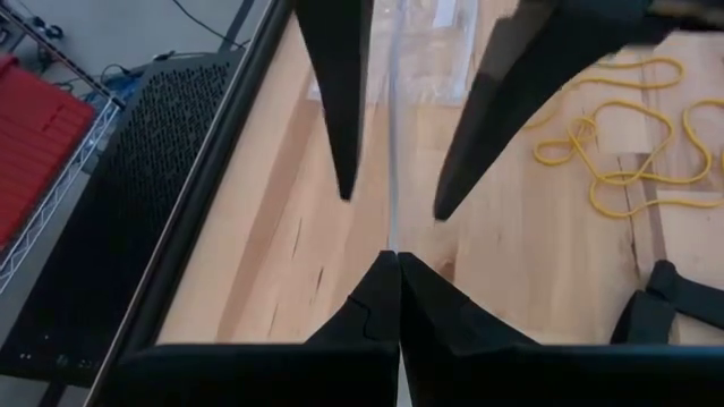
Taking the surface at (93, 222) as the reference, how far behind it is the surface at (37, 251) in depth? No need to be exact.

13 inches

whats closer to the camera the surface at (36, 57) or the surface at (697, 302)

The surface at (697, 302)

How far from the camera would you say the surface at (624, 270) is? No need to be exact.

9 inches

how far is it the surface at (624, 270) to the surface at (36, 57)
No need to be exact.

115 inches

